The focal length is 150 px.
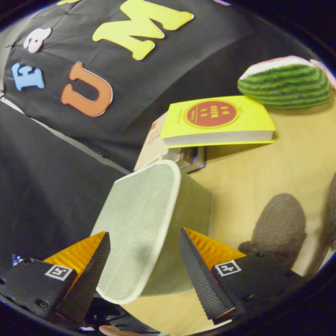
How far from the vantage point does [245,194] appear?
0.889 feet

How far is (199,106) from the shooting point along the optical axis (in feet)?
1.28

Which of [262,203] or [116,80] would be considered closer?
[262,203]

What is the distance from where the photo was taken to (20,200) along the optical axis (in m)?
0.57

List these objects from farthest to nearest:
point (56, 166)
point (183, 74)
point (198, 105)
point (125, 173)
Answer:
point (125, 173) → point (56, 166) → point (183, 74) → point (198, 105)

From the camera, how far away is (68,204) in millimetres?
775

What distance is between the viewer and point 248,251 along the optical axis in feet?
0.60

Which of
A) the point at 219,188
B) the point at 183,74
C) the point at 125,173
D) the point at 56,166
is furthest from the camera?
the point at 125,173

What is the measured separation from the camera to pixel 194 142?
0.35 meters

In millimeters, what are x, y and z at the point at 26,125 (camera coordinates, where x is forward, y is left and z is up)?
(724, 1071, 402)

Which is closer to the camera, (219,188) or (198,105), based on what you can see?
(219,188)

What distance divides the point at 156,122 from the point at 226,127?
334 mm

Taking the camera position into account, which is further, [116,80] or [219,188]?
[116,80]

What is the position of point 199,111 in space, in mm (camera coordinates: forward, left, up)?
(374, -92, 172)

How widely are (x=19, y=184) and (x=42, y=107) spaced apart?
67.6 centimetres

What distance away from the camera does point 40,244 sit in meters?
0.55

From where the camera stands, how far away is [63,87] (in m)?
0.61

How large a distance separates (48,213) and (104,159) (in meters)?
0.61

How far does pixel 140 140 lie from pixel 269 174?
2.456ft

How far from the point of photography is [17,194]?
568 millimetres

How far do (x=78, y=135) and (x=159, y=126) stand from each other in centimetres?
73.6

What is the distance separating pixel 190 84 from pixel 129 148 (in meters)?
0.60

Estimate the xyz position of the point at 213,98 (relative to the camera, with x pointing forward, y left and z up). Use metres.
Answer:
(0.394, -0.146, 0.236)
